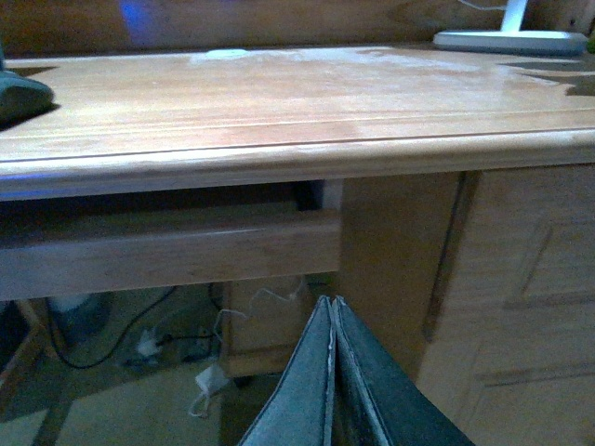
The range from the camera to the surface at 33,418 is 862 mm.
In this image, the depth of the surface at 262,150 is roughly 233 mm.
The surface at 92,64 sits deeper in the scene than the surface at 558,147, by 261 mm.
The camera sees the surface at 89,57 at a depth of 575 mm.
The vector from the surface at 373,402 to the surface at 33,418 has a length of 1101 mm.
